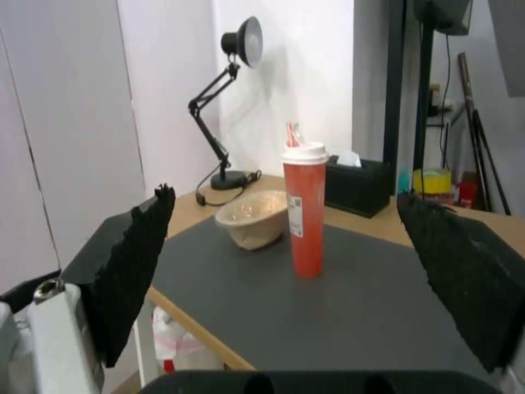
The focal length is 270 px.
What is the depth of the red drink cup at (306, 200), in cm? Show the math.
Real size ≈ 6.9 cm
Edge pixels: (287, 199), (324, 201)
Apparent size = sqrt((324 - 287)^2 + (201 - 199)^2) = 37 px
Distance = focal length * real size / apparent size = 270 * 6.9 / 37 = 50.4 cm
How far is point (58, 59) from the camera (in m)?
1.006
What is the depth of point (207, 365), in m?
1.105
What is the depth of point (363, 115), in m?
0.963
